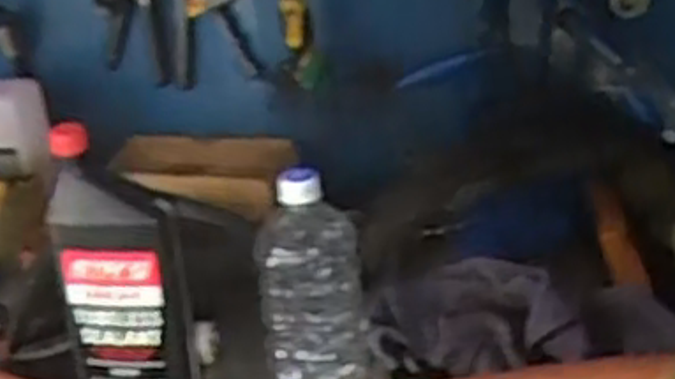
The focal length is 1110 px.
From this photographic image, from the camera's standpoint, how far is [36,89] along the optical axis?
1.329 metres

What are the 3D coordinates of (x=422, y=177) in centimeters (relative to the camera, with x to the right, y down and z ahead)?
(7.8, -1.1, 103.6)

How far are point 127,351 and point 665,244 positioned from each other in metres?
0.475

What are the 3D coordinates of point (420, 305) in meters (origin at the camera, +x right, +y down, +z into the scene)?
(0.067, 0.094, 0.903)

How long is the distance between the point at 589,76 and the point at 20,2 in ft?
2.130

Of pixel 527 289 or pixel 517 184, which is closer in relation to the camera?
pixel 527 289

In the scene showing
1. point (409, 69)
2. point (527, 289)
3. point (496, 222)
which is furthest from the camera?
point (409, 69)

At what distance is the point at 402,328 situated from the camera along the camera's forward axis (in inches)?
35.10

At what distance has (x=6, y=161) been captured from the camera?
1301mm

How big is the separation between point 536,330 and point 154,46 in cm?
63.9

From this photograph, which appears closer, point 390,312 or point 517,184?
point 390,312

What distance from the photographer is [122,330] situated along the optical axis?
956 mm

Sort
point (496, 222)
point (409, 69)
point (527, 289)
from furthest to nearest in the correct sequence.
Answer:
point (409, 69) > point (496, 222) > point (527, 289)

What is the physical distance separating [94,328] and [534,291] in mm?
377

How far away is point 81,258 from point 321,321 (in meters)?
0.210

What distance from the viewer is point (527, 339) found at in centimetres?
82.7

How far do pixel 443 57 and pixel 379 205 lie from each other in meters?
0.172

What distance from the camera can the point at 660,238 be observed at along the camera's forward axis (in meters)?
0.974

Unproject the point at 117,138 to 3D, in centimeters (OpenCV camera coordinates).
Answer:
(-26.8, -6.2, 134.2)

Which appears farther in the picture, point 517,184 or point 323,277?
point 517,184

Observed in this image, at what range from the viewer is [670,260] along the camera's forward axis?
962 millimetres

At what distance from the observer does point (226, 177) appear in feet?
4.083

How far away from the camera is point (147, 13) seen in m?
1.254
